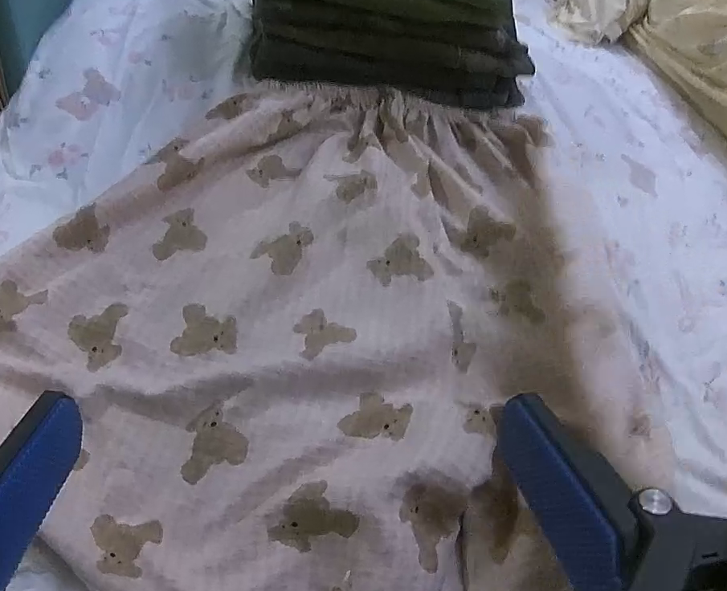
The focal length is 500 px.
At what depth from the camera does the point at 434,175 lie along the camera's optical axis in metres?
0.43

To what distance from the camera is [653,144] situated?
570 millimetres

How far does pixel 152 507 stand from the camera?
23.3 centimetres

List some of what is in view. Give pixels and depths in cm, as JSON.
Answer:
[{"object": "bed", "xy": [688, 236], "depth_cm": 47.0}, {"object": "teddy-bear pants", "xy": [287, 316], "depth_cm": 32.5}]

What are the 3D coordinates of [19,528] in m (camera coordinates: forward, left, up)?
(0.069, 0.062, -0.047)

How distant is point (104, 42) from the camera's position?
17.53 inches

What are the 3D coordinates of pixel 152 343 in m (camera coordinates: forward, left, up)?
(0.290, 0.131, -0.032)

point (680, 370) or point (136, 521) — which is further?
point (680, 370)

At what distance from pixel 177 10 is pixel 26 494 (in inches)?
25.02

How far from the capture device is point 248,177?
0.39m

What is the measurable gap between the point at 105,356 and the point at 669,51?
934mm

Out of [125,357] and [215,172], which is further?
[215,172]

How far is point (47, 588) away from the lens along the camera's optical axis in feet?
0.61

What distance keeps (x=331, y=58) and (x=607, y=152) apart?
1.126 feet

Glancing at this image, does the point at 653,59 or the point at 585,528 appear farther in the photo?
the point at 653,59

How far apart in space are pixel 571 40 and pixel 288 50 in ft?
1.88

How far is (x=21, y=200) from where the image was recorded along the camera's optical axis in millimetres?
329

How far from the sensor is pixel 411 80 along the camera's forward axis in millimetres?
488
